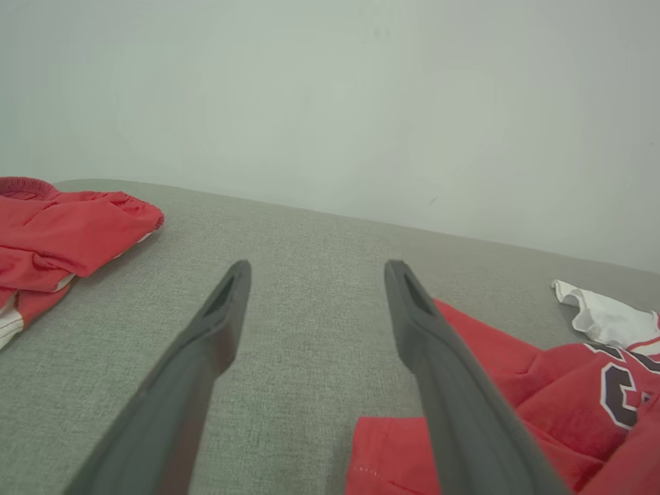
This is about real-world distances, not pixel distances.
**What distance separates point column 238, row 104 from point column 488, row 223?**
524 mm

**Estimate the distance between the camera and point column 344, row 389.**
214 mm

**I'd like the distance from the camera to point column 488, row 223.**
678 mm

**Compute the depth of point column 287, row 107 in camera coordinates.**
560 mm

